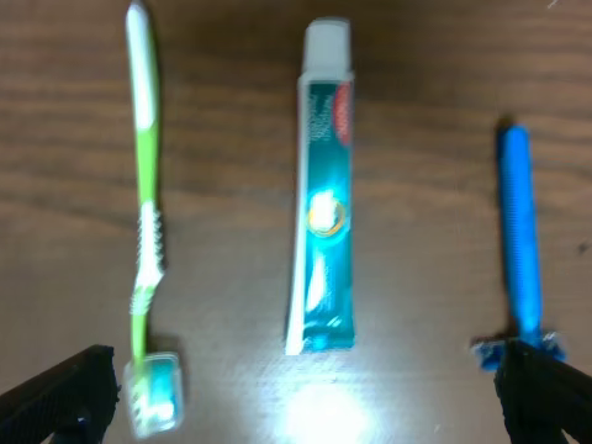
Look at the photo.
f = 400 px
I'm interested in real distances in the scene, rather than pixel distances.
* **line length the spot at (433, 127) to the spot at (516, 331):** 11.0 centimetres
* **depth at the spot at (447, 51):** 17.6 centimetres
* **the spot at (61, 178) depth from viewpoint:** 18.1 centimetres
